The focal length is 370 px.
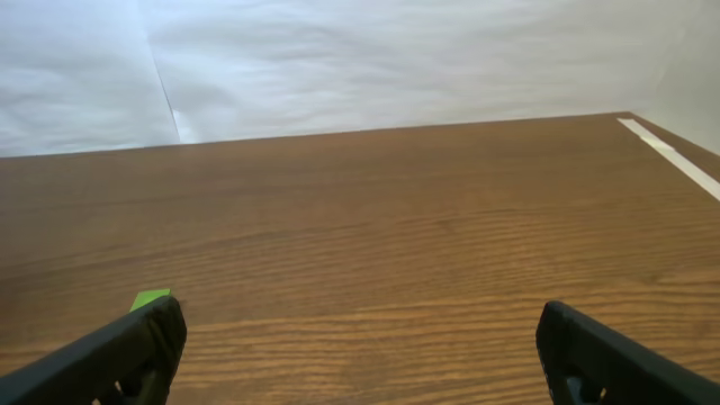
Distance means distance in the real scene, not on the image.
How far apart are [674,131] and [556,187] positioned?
34.7cm

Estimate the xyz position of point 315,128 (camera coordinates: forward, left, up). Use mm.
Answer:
(626, 76, 132)

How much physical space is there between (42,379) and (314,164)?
48.3 cm

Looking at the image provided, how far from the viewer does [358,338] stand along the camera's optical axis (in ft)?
0.964

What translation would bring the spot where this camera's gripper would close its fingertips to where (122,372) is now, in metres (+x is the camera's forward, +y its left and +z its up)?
(-0.023, 0.049, -0.005)

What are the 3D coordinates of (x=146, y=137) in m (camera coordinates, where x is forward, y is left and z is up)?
(0.604, 0.354, 0.114)

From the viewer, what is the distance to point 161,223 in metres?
0.430

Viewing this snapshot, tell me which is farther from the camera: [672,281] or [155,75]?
[155,75]

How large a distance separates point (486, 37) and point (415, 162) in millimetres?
231

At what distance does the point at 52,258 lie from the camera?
386mm

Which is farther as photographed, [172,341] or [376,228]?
[376,228]

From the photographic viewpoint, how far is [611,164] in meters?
0.503

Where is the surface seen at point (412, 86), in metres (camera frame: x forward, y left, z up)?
(0.597, -0.084, 0.196)

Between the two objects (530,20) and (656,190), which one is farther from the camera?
(530,20)

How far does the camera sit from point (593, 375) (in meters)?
0.072

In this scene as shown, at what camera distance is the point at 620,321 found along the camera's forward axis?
29.8 centimetres

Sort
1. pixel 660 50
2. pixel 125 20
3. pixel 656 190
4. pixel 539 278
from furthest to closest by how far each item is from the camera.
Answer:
pixel 660 50 > pixel 125 20 > pixel 656 190 > pixel 539 278

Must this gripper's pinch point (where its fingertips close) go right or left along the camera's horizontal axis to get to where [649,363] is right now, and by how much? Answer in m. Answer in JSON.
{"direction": "right", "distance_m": 0.051}

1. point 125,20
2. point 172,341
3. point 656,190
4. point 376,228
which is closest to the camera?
point 172,341

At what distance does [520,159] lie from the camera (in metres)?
0.526

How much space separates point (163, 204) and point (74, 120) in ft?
0.881

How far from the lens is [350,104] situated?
60.5 cm

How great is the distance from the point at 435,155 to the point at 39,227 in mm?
515

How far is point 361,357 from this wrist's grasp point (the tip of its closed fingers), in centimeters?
20.2

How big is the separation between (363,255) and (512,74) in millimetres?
429

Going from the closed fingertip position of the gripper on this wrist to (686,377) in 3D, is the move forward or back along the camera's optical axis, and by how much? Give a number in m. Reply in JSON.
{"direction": "back", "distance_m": 0.037}

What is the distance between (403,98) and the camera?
1.995ft
